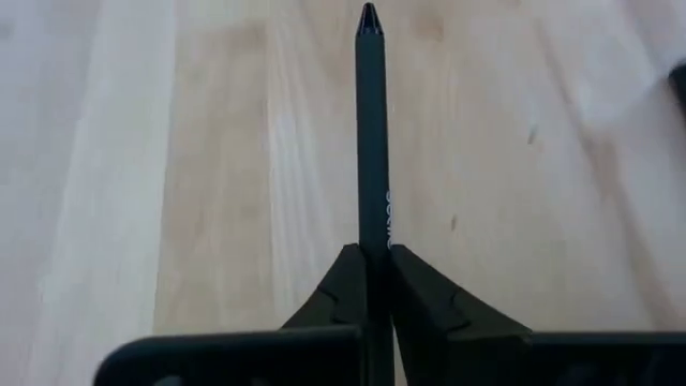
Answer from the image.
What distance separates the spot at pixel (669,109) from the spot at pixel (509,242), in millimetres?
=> ~101 millimetres
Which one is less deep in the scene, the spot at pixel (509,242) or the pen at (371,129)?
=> the pen at (371,129)
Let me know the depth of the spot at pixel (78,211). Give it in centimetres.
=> ~15.0 centimetres
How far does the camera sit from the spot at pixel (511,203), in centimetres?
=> ~14.3 centimetres
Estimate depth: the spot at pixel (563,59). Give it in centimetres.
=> ~16.7 centimetres
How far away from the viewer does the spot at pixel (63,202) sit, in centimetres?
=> ~15.2 centimetres
